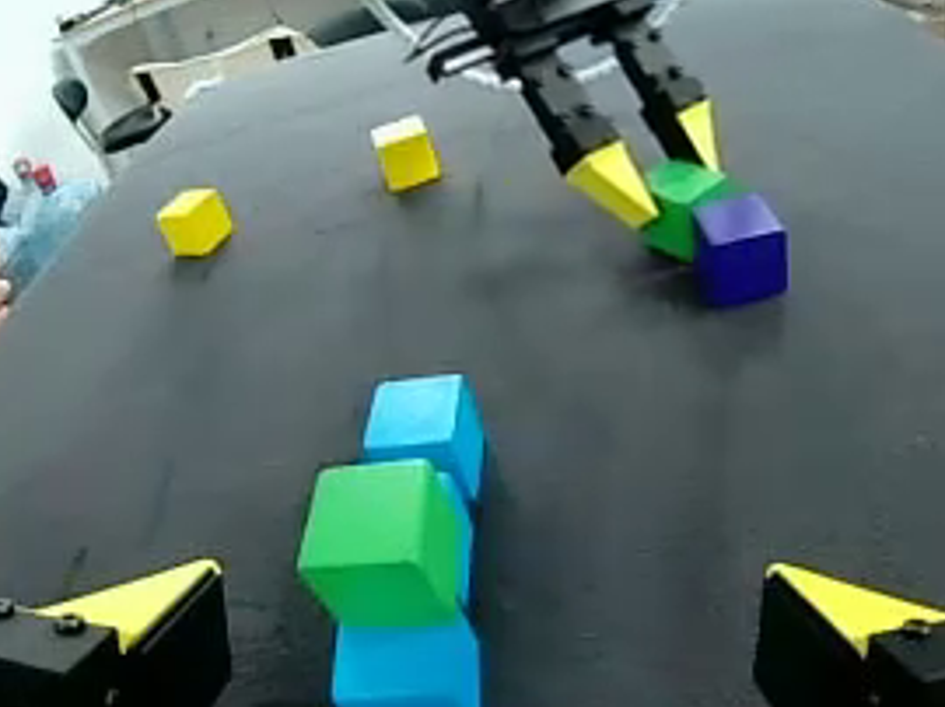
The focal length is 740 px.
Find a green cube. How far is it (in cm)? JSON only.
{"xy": [379, 551], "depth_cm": 15.9}
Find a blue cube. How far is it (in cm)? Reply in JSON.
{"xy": [404, 684], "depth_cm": 16.0}
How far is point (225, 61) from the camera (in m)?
1.465
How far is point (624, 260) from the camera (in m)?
0.321
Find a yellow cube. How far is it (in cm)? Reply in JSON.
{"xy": [194, 222], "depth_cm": 41.6}
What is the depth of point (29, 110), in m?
2.234
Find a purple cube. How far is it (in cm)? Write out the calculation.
Pixel: (740, 236)
Edges: (730, 196), (751, 299)
Apparent span = √((751 - 730)² + (299 - 196)²) = 105 px
Actual span ≈ 4.1 cm
Depth = focal length · actual span / apparent span = 740 · 4.1 / 105 = 28.9 cm
